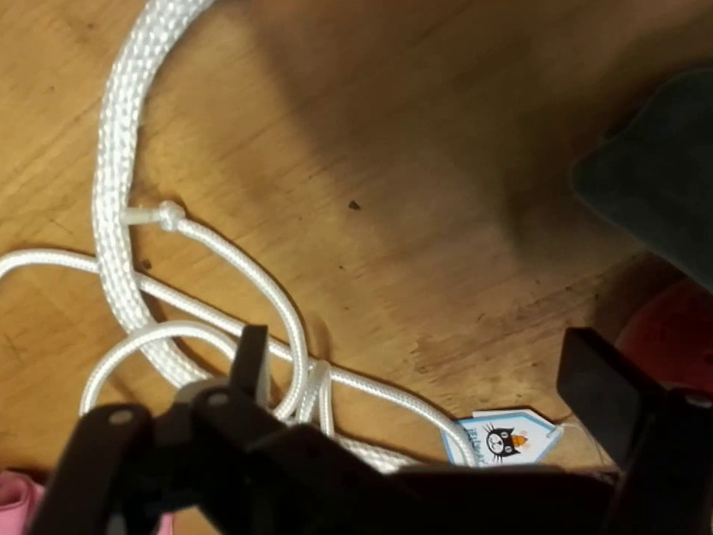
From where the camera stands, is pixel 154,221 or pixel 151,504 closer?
The nearer one is pixel 151,504.
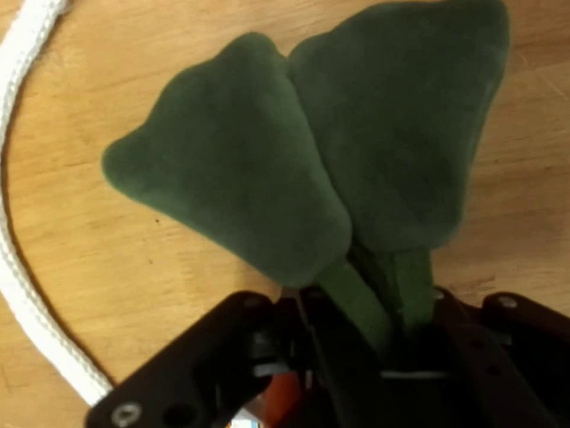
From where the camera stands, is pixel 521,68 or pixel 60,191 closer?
The nearer one is pixel 521,68.
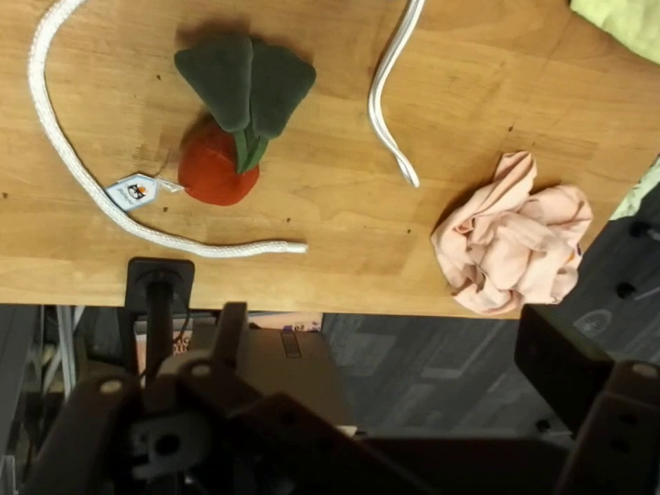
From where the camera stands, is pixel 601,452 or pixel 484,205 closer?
The nearer one is pixel 601,452.
